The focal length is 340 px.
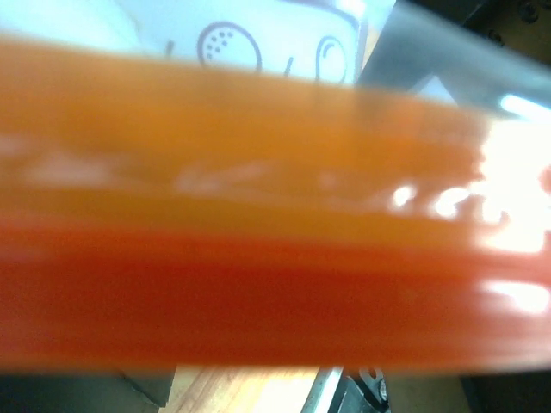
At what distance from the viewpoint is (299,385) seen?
0.608ft

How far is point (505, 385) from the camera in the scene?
0.06 m

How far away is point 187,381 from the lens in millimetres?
139

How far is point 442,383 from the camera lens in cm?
7.3

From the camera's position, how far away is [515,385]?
0.06m

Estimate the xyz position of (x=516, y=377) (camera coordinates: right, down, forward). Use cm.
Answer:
(3.9, 2.7, 5.4)

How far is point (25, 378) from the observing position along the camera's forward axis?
5.6 cm

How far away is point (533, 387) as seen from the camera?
0.169 feet

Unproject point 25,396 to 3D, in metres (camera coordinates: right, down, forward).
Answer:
(-0.043, 0.031, 0.056)

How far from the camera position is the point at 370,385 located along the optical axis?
23.1 centimetres

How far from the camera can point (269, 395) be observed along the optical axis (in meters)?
0.17
